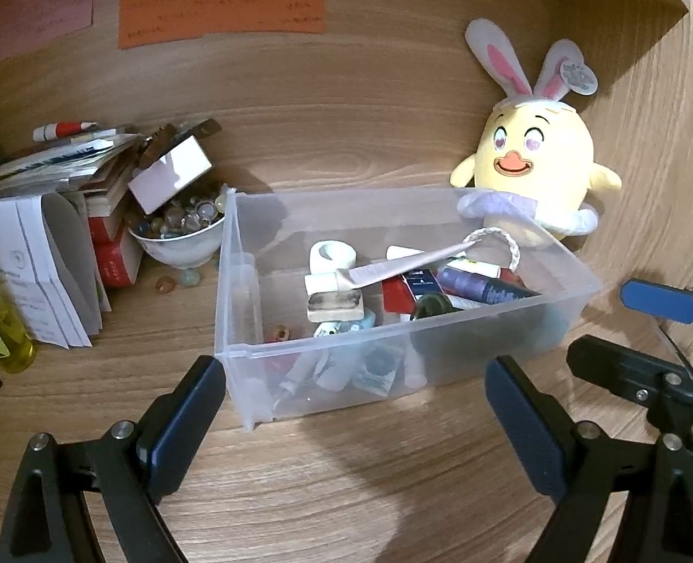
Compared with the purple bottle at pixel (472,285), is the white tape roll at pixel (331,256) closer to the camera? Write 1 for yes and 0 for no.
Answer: 0
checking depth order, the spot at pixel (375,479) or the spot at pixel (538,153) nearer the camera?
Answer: The spot at pixel (375,479), it seems.
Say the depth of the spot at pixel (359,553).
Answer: It's roughly 13.2 centimetres from the lens.
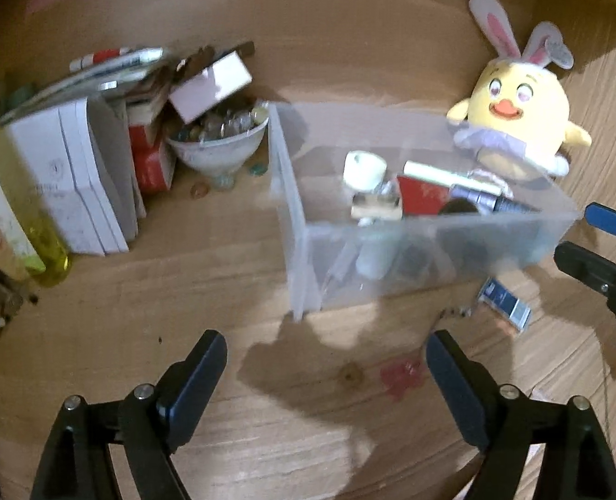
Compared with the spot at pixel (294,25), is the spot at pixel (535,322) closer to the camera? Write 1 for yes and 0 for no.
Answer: 1
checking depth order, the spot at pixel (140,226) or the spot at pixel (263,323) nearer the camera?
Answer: The spot at pixel (263,323), it seems.
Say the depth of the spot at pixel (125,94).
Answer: It's roughly 15.3 centimetres from the lens.
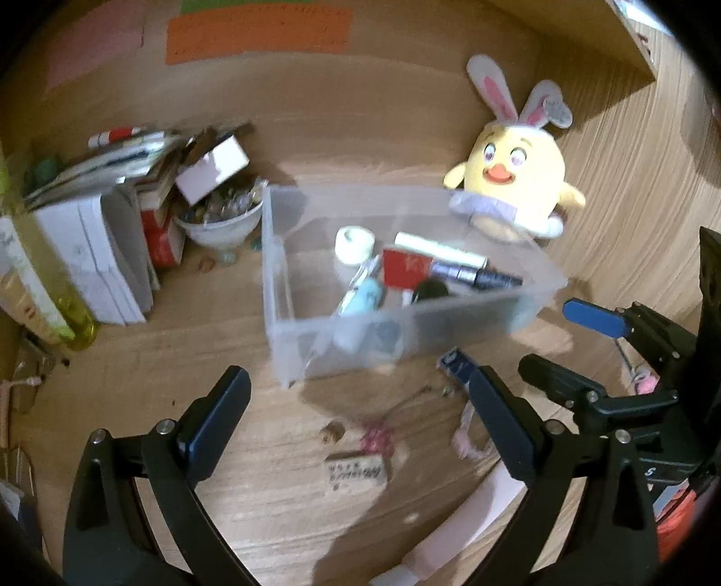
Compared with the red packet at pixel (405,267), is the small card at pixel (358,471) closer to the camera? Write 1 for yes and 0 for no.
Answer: 1
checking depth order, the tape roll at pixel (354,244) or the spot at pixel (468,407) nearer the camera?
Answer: The spot at pixel (468,407), it seems.
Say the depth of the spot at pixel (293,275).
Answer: It's roughly 27.0 centimetres from the lens.
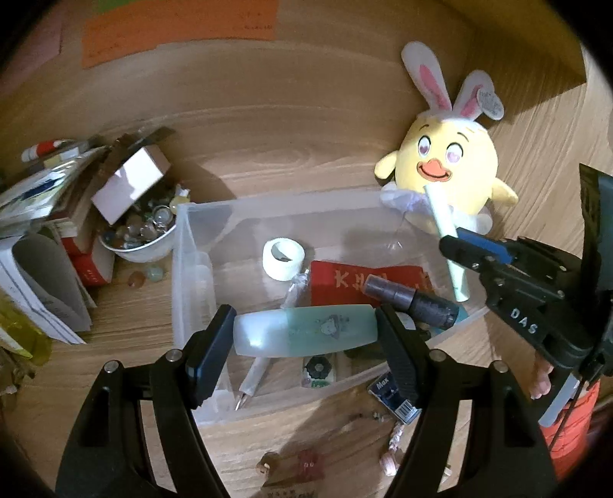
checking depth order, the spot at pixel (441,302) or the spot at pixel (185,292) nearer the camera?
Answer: The spot at pixel (185,292), it seems.
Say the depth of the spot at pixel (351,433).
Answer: It's roughly 14.2 centimetres from the lens.
